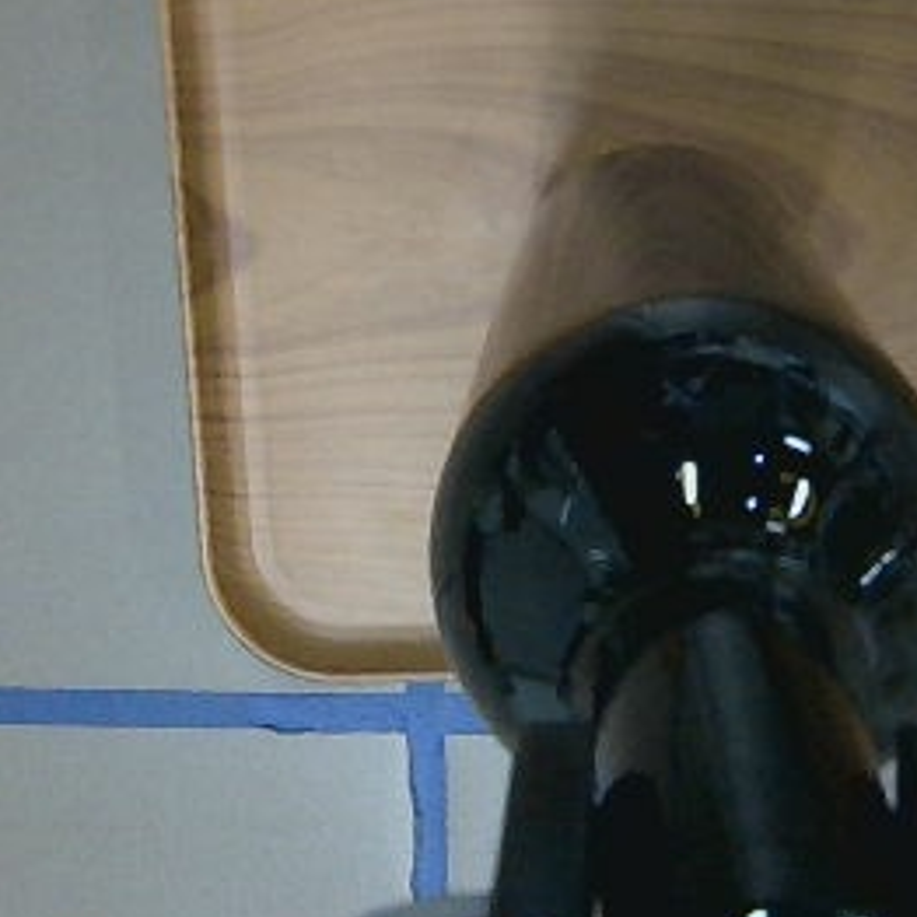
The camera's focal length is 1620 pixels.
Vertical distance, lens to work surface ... 38.9 cm
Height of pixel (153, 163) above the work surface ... 0.0 cm
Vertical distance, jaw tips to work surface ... 23.7 cm
